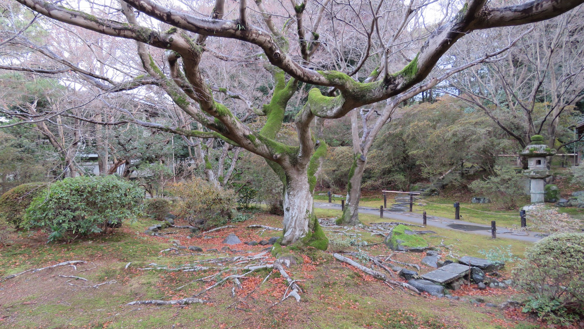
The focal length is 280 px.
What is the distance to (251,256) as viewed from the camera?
605 cm

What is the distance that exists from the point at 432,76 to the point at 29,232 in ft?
44.5

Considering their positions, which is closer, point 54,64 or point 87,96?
point 54,64

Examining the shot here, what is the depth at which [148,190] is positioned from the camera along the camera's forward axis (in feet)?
49.4

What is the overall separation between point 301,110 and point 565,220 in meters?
5.93

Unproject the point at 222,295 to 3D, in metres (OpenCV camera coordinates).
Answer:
(-1.03, 1.94, 4.19)

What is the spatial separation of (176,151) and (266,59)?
1313cm

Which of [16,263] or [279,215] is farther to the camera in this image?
[279,215]

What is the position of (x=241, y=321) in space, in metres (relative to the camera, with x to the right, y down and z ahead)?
(-0.62, 1.92, 3.46)

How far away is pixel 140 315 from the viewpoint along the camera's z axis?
365 centimetres

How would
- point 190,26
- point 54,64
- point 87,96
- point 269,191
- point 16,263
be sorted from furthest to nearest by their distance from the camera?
point 269,191 > point 87,96 > point 54,64 > point 16,263 > point 190,26

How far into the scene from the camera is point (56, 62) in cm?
675

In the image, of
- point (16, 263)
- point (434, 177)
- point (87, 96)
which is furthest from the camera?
point (434, 177)

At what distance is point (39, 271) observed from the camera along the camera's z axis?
16.3 ft

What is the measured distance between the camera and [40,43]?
270 inches

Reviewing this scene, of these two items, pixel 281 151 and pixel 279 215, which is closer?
pixel 281 151

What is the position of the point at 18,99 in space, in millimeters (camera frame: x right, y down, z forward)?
(-10904, -2577, 11266)

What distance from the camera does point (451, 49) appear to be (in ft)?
40.9

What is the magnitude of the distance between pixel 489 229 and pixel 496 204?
544 centimetres

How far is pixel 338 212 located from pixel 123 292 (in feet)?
35.6

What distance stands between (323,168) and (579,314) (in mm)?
14937

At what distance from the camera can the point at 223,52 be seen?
10.1 m

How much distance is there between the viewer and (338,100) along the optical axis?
4.29m
